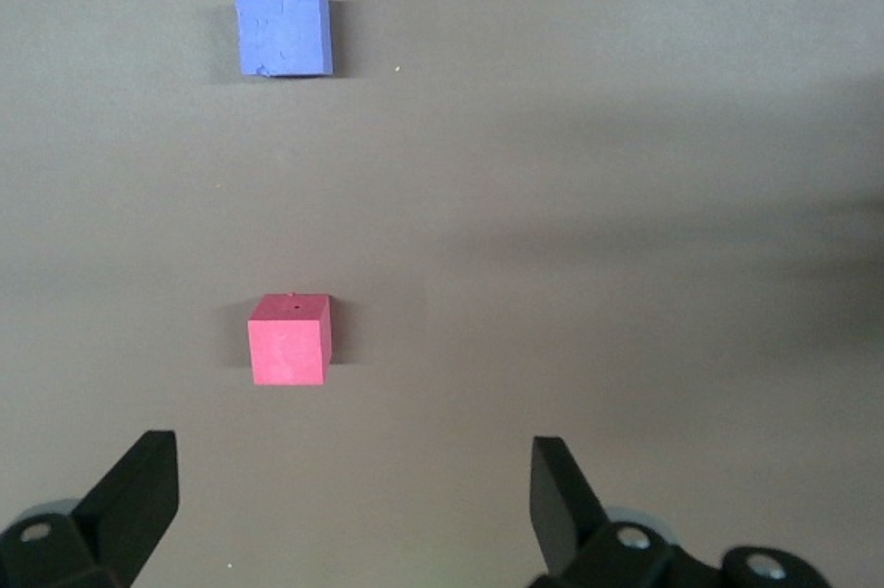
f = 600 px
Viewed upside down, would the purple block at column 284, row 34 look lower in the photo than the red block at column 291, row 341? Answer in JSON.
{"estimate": "yes"}
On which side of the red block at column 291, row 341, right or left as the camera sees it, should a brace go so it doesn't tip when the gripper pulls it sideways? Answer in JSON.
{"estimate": "right"}
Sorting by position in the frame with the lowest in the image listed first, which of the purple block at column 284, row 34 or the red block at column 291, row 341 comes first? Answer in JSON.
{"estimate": "the red block"}
